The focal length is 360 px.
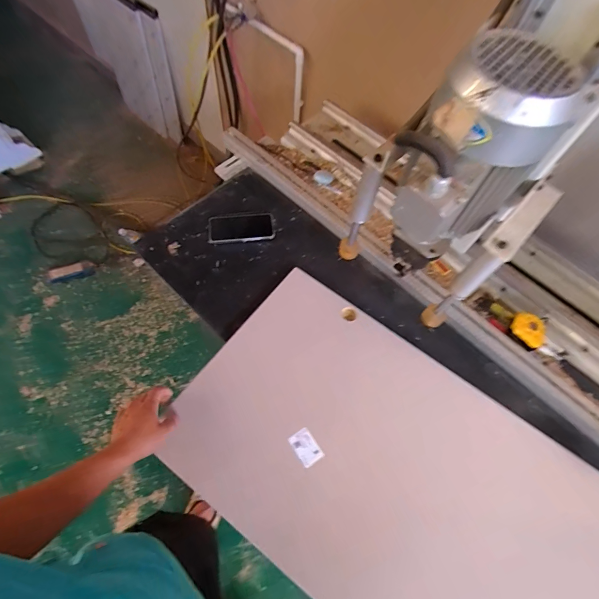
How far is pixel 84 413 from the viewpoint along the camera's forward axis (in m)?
1.405

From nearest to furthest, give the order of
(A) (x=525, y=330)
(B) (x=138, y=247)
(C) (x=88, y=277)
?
(A) (x=525, y=330) → (B) (x=138, y=247) → (C) (x=88, y=277)

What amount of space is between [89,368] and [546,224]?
1.653m

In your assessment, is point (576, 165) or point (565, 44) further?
point (576, 165)

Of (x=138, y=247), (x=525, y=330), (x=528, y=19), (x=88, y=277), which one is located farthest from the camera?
(x=88, y=277)

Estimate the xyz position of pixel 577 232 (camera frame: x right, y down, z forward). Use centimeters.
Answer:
(68.6, -16.6, 88.8)

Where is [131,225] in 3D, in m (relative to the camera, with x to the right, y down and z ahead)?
(-0.800, -0.352, 1.715)

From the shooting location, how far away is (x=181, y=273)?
0.816 m

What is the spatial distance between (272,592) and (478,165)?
141.0cm

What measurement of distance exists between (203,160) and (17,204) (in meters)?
0.919

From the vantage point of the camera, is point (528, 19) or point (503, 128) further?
point (528, 19)

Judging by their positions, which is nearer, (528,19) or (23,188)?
(528,19)

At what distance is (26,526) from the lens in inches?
17.67

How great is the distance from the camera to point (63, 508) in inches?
18.66

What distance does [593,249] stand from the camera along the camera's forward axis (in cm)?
89.3

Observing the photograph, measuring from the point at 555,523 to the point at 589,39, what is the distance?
0.784m

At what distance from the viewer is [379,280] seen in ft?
2.831

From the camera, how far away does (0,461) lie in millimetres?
1312

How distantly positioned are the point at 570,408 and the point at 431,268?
1.285ft

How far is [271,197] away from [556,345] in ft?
2.405

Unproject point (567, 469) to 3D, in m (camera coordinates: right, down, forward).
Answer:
(0.521, 0.331, 0.699)

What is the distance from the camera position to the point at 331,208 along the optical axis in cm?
87.5

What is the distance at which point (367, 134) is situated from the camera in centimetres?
115.9
